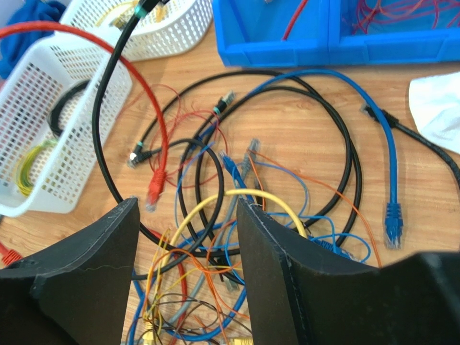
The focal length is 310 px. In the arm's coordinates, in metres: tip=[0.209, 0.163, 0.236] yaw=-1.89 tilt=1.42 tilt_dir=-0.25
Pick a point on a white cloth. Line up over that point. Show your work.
White cloth: pixel (452, 98)
Going straight down, the gripper lands at: (279, 284)
Gap right in the picture ≈ 0.208 m
Gap up in the picture ≈ 0.165 m
Picture right, in the arm's axes = (cos(yaw), sin(yaw)) = (cos(-1.89), sin(-1.89)) = (-0.314, -0.949)
Picture up, in the arm's axes = (-sin(yaw), cos(yaw)) = (0.949, -0.314)
Move = gap right * picture right + gap up * picture up = 0.208 * (-0.314, -0.949) + 0.165 * (0.949, -0.314) = (0.091, -0.249) m
Goal = tip + move = (0.209, 0.163) + (0.091, -0.249) = (0.300, -0.086) m
Length of the move = sqrt(0.091^2 + (-0.249)^2) = 0.265 m
Lined up before moving (within 0.02 m)? 0.265 >= 0.02, so no
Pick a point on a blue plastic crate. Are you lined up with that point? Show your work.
Blue plastic crate: pixel (328, 41)
Going straight down, the gripper lands at: (279, 284)
Gap right in the picture ≈ 0.110 m
Gap up in the picture ≈ 0.257 m
Picture right, in the arm's axes = (cos(yaw), sin(yaw)) = (cos(-1.89), sin(-1.89)) = (-0.314, -0.949)
Picture up, in the arm's axes = (-sin(yaw), cos(yaw)) = (0.949, -0.314)
Move = gap right * picture right + gap up * picture up = 0.110 * (-0.314, -0.949) + 0.257 * (0.949, -0.314) = (0.209, -0.185) m
Goal = tip + move = (0.209, 0.163) + (0.209, -0.185) = (0.418, -0.022) m
Length of the move = sqrt(0.209^2 + (-0.185)^2) = 0.279 m
Lined up (within 0.02 m)? 0.279 >= 0.02, so no
